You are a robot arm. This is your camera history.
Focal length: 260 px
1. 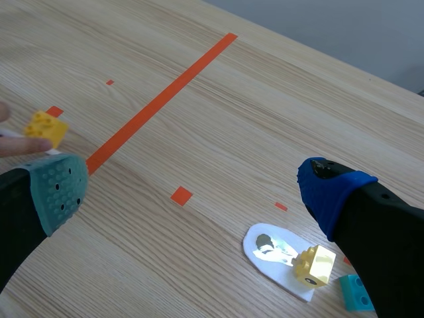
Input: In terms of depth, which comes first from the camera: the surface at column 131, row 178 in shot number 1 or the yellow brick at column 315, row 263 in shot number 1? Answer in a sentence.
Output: The yellow brick at column 315, row 263 in shot number 1 is closer to the camera.
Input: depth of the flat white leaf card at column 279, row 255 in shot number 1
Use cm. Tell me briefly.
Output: Roughly 28.2 cm.
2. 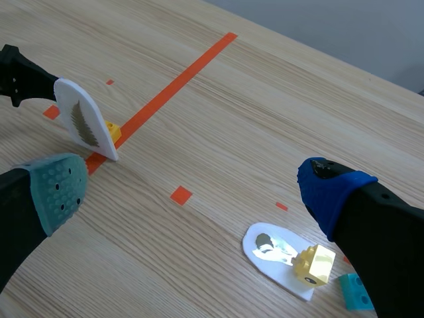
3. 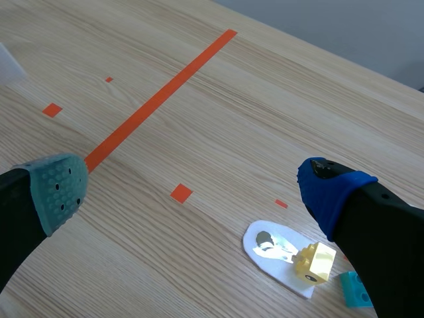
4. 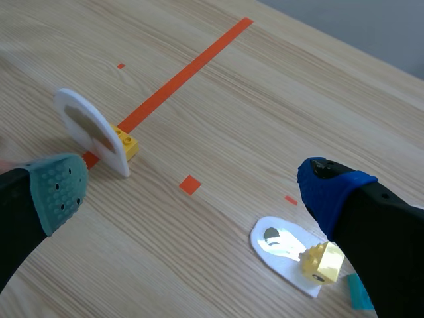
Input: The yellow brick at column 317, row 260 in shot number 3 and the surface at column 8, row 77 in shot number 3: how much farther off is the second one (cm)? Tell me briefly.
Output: About 12.5 cm further away.
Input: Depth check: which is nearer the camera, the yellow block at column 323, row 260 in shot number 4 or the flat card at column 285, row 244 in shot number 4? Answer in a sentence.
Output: The yellow block is closer to the camera.
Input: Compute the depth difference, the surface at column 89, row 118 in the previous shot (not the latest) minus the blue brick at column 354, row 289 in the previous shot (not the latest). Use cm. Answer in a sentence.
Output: The gap is 9.6 cm.
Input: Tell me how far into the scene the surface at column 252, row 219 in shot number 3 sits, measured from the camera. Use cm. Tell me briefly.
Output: Estimated at 30.2 cm.
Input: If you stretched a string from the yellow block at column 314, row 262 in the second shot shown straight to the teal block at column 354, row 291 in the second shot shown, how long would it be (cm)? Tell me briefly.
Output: About 5.4 cm apart.
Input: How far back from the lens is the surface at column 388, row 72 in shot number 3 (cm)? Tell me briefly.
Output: Roughly 132.1 cm from the viewpoint.
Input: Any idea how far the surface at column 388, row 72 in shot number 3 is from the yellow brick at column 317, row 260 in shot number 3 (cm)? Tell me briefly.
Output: 143.9 cm or so.
